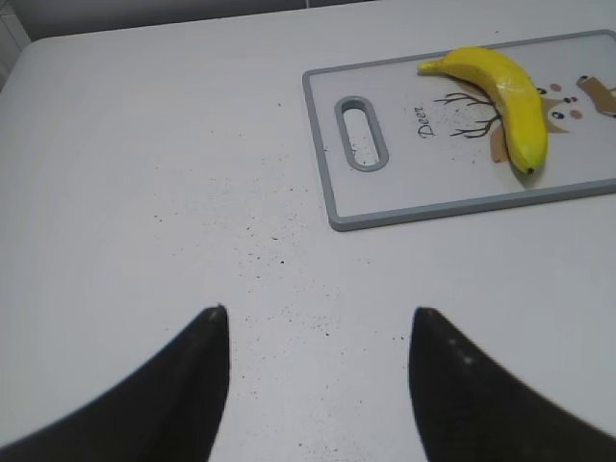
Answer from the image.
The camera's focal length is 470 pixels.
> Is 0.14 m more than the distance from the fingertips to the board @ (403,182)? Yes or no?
No.
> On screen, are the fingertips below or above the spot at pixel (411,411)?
Above.
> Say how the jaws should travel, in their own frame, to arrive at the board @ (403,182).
Right: 0.080 m / down: 0.048 m / forward: 0.311 m.
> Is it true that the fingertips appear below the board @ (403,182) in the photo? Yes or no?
Yes.
